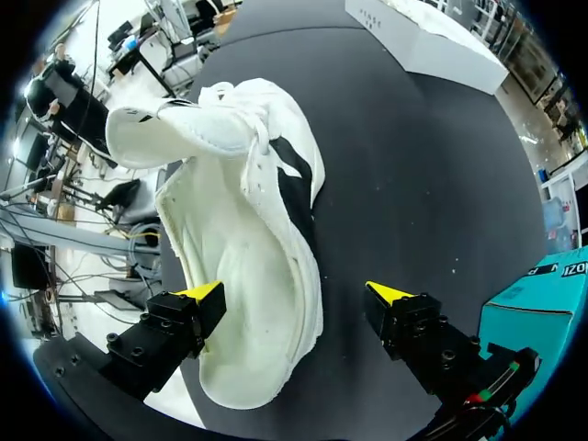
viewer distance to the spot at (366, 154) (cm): 20.0
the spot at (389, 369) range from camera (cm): 14.5
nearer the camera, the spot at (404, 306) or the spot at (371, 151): spot at (404, 306)
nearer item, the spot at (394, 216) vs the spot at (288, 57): spot at (394, 216)
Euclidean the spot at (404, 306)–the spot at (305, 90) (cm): 27.3
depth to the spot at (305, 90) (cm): 23.2
